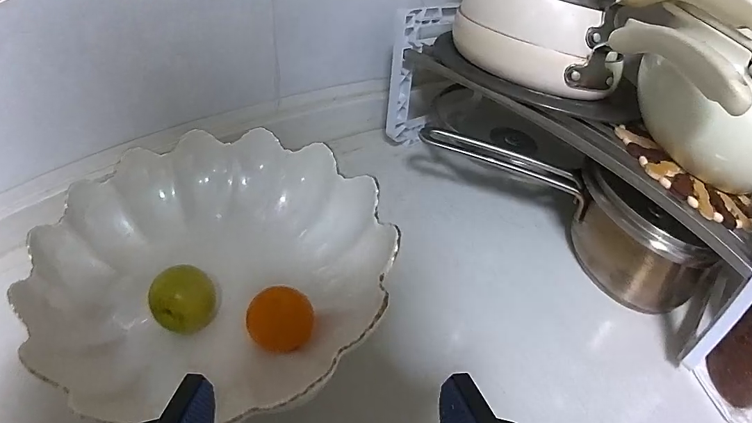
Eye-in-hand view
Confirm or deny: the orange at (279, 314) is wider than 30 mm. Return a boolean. true
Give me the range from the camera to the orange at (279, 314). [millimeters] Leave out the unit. 274
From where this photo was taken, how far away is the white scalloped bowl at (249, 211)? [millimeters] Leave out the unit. 377
